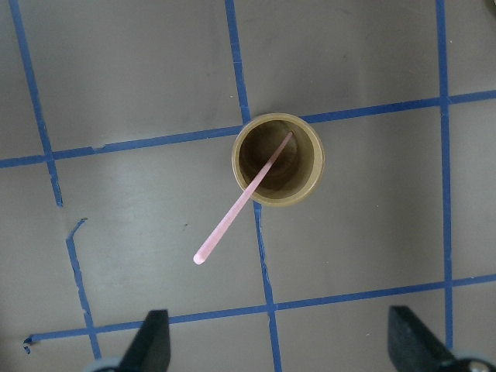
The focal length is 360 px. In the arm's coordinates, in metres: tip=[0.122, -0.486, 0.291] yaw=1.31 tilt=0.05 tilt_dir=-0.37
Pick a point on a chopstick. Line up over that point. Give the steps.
Chopstick: at (236, 210)
Spot straight below the gripper: (261, 200)
Offset right in the picture: about -0.023 m
Offset up in the picture: about 0.021 m (measured in the arm's xy plane; from this camera angle, the point appears below the landing spot)
Picture right, in the arm's axes = (cos(yaw), sin(yaw)) = (cos(1.31), sin(1.31)) = (0.258, 0.966)
Picture up, in the arm's axes = (-sin(yaw), cos(yaw)) = (-0.966, 0.258)
Move = offset right * picture right + offset up * picture up = -0.023 * (0.258, 0.966) + 0.021 * (-0.966, 0.258) = (-0.026, -0.017) m
Target = tip + move = (0.122, -0.486) + (-0.026, -0.017) = (0.096, -0.503) m
Distance to move = sqrt((-0.026)^2 + (-0.017)^2) = 0.031 m
Lined up before the move (within 0.02 m)? 0.031 >= 0.02, so no
